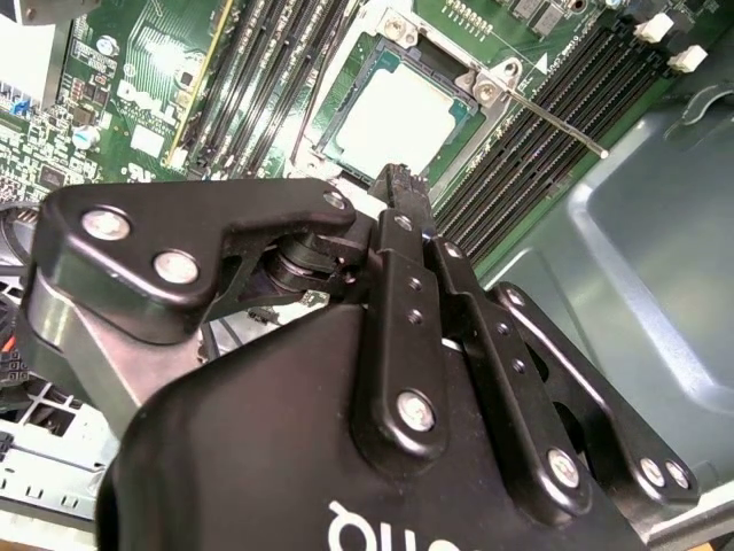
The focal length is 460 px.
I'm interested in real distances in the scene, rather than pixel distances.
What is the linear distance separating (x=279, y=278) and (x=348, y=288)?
0.02 metres

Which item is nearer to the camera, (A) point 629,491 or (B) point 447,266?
(A) point 629,491

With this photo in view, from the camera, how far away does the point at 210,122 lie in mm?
207

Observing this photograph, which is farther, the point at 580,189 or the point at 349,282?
the point at 580,189

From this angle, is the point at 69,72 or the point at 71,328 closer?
the point at 71,328

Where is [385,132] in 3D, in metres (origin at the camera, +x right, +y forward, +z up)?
(0.010, 0.204, 0.063)

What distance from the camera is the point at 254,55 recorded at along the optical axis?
190 mm

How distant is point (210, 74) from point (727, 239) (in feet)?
0.68

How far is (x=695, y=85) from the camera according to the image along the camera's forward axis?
0.615 ft

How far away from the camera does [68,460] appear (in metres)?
0.24

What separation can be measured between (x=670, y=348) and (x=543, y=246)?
0.293ft

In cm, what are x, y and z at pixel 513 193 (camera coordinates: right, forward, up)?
(7.5, 22.8, 4.0)

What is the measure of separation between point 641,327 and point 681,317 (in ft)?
0.04

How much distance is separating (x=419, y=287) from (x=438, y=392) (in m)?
0.03

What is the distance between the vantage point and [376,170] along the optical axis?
21.5cm

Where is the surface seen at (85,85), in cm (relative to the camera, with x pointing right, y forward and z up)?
(-12.4, 20.0, 8.4)

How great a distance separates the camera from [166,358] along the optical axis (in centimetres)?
7.2

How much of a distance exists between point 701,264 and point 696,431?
59 mm

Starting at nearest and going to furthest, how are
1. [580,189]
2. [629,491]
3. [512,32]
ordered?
1. [629,491]
2. [512,32]
3. [580,189]

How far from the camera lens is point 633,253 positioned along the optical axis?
0.603ft

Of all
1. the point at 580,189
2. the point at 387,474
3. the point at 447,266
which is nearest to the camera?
the point at 387,474

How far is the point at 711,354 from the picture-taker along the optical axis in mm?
141

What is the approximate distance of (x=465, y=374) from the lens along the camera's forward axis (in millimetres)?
93
